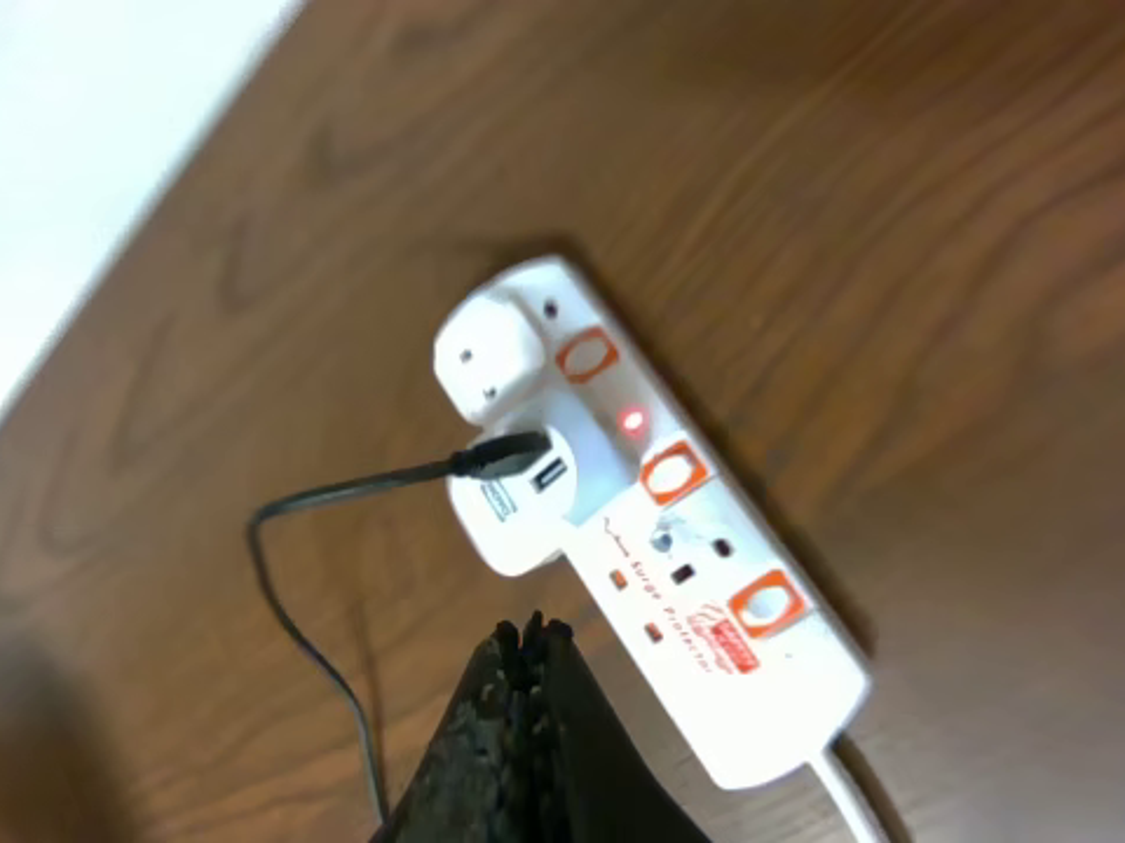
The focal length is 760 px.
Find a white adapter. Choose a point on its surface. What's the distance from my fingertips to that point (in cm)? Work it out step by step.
Where the fingertips would meet: at (494, 696), depth ≈ 9.5 cm
White adapter: at (631, 504), depth ≈ 27.8 cm
Forward = object depth − fingertip depth = 27.8 − 9.5 = 18.3 cm
Right of the fingertips ≈ 5.0 cm
Down from the fingertips ≈ -0.3 cm
Distance = √(forward² + right² + down²) = √(18.3² + 5.0² + (-0.3)²) = 19.0 cm
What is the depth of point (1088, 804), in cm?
23.1
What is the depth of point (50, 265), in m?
0.458
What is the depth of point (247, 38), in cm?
39.9
